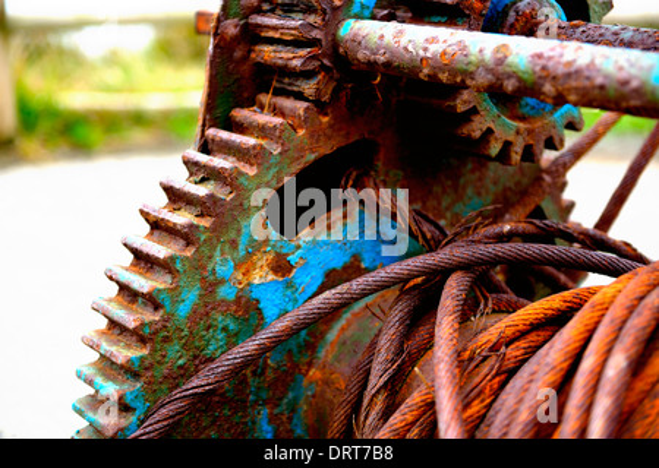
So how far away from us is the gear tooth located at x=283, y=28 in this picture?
89.4 cm.
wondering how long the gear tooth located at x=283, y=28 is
5.6 cm.
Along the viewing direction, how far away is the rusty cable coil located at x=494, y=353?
82.5 cm.
